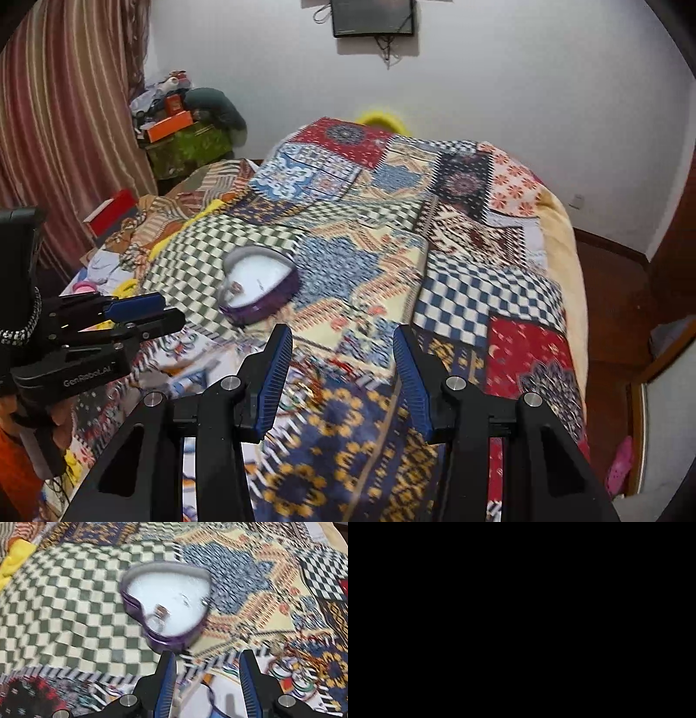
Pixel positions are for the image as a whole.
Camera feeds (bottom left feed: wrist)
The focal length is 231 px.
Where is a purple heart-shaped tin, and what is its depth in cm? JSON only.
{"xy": [167, 603], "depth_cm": 23.3}
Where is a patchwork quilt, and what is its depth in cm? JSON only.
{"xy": [245, 567], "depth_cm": 31.9}
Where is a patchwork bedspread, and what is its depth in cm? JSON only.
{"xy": [283, 567], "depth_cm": 28.8}
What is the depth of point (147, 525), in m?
0.41
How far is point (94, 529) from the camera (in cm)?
33.9
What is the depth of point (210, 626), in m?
0.25
